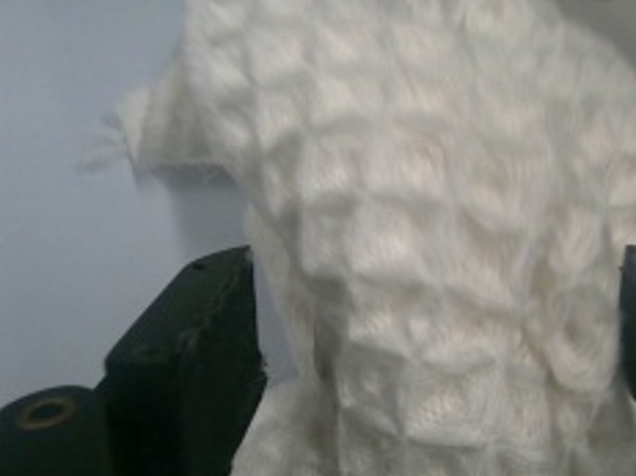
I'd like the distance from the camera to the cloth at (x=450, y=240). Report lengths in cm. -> 7.0cm
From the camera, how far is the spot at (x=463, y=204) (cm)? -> 7.0cm
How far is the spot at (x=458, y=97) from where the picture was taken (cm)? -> 7.7cm
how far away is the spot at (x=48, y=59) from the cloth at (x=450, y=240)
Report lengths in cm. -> 15.1cm
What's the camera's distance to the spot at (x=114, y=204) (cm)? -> 15.5cm
